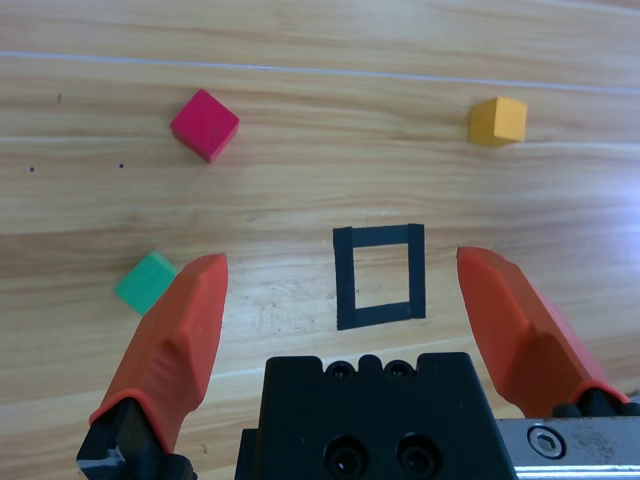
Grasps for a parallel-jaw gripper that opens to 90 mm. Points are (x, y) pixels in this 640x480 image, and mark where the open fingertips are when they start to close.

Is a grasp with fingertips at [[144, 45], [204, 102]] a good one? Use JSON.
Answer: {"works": false, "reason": "finger_hits_object"}

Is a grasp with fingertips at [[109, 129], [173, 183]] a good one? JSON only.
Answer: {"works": false, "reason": "misses"}

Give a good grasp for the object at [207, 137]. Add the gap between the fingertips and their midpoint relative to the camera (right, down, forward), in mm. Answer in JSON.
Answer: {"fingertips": [[175, 107], [234, 154]], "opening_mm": 63, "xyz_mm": [-99, -98, 344]}

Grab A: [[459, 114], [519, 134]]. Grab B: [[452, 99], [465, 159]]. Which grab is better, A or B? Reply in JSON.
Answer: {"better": "A", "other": "misses"}

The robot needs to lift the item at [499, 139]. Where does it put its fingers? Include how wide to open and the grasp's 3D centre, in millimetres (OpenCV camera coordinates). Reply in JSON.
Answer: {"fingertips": [[462, 98], [516, 152]], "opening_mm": 89, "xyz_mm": [186, -128, 426]}

